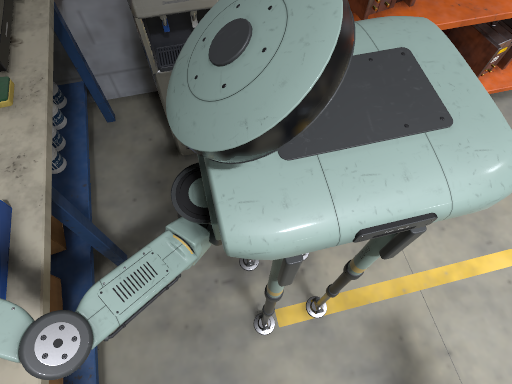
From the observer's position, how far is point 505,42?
6.081ft

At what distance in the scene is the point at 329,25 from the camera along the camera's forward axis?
0.33 m

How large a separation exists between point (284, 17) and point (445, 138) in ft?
0.98

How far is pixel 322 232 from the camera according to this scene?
1.498 ft

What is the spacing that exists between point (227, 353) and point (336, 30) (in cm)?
151.2

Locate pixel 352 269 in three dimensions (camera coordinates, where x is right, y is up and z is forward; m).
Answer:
(0.267, -0.214, 0.976)

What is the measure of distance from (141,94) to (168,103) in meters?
1.93

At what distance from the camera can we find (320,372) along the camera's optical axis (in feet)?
5.00

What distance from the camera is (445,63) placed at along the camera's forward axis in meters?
0.57

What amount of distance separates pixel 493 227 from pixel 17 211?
2075mm

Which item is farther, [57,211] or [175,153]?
[175,153]

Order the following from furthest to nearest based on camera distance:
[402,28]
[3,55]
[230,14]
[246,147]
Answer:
[3,55] → [402,28] → [230,14] → [246,147]

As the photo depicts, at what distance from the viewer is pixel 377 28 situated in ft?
2.00

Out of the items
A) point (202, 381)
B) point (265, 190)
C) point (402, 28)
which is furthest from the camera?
point (202, 381)

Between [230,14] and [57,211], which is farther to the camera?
[57,211]

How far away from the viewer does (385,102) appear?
526 millimetres

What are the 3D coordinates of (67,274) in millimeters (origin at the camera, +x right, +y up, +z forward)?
(-749, -328, 1404)

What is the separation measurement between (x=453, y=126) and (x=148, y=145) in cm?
178.9

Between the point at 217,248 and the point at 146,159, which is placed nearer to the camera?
the point at 217,248

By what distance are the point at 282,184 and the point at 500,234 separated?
184.0 centimetres

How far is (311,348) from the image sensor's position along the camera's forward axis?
156.8 cm

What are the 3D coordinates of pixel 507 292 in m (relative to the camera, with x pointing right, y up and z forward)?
(1.201, -0.480, 1.688)

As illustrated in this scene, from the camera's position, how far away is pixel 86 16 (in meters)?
1.70
